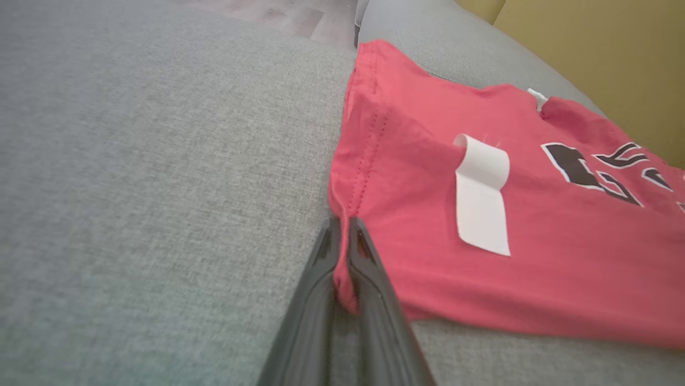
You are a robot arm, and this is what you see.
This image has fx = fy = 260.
Input: Estimate how far from the lens the white tag at (481, 199) is. (Unit: centimetres)
Output: 12.9 centimetres
Input: What's the depth to pixel (80, 208) (centimetres)?
Output: 8.2 centimetres
Input: How far into the scene is pixel (62, 198), counting from the camera (centimetres)?
Output: 8.2 centimetres
Input: What is the distance between pixel (127, 91) and the white tag at (481, 199), measured point to point (centimetres)?
Output: 18.1 centimetres
Input: Tell me how far into the scene pixel (234, 82) sits, measured from the camera. (Unit: centimetres)
Output: 15.1 centimetres
Input: Pixel (192, 199) and pixel (127, 91): which is further from the camera?
Output: pixel (127, 91)
Input: Can you tell if pixel (610, 43) is more than 34 centimetres away from the camera? (Y/N)
Output: Y
